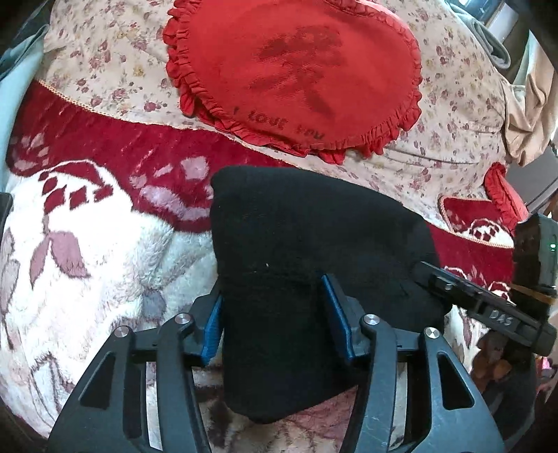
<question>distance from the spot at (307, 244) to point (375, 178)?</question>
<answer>That's roughly 349 mm.</answer>
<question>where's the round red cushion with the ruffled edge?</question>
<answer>behind the black cloth, against the backrest</answer>
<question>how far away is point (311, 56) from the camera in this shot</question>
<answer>About 200 mm from the camera.</answer>
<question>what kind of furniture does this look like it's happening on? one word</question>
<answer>sofa</answer>
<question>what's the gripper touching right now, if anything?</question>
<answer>it's touching a bundled-up piece of dark fabric.</answer>
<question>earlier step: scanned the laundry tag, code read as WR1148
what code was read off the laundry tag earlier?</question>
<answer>the laundry tag code was WR1148.</answer>
